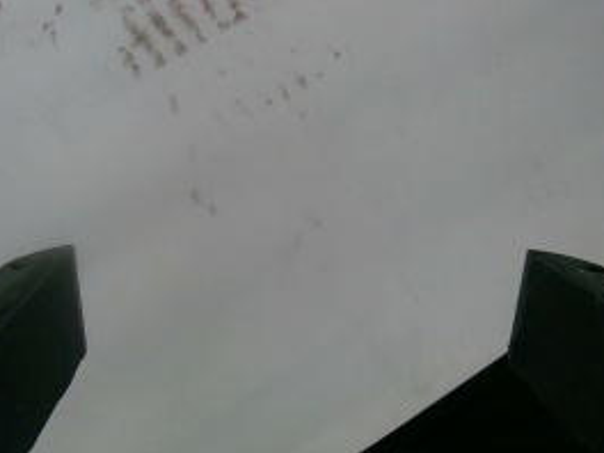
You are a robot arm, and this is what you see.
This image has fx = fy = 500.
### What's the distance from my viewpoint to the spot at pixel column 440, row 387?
~0.281m.

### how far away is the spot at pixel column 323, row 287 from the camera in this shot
~0.257m.

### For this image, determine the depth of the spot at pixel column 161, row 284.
~0.234m.

